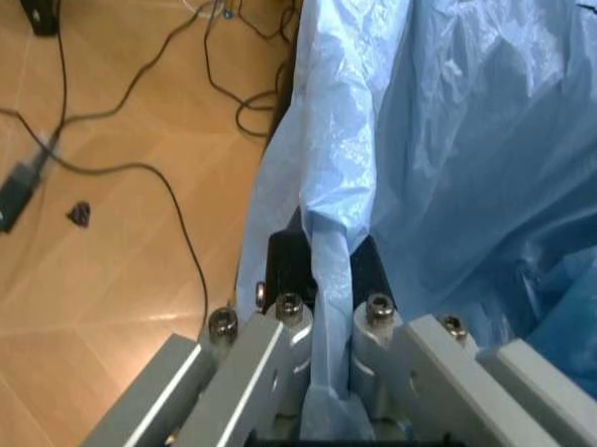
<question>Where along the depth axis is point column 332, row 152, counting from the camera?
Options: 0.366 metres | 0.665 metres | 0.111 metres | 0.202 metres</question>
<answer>0.111 metres</answer>
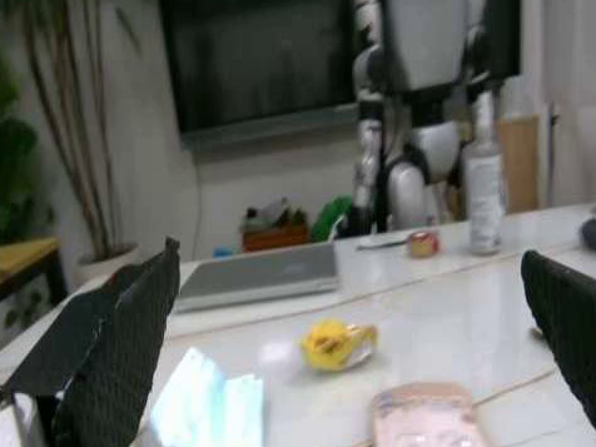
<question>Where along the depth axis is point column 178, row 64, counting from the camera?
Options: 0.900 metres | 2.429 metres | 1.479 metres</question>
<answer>2.429 metres</answer>
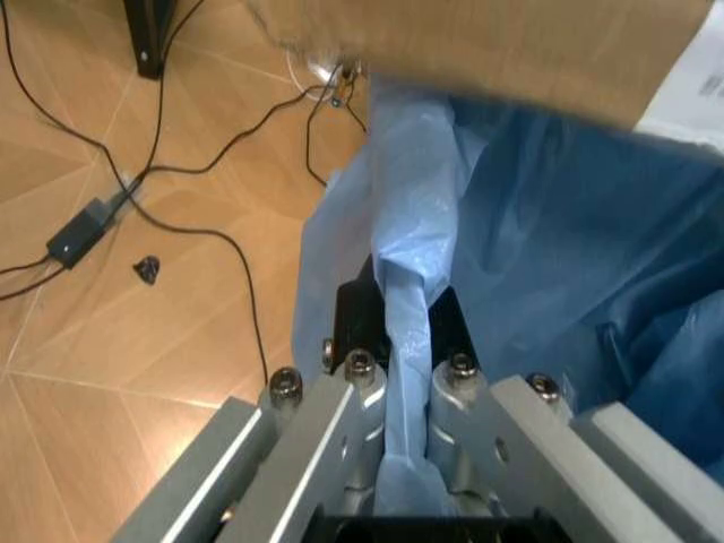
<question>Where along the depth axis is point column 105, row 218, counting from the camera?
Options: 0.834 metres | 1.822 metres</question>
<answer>0.834 metres</answer>
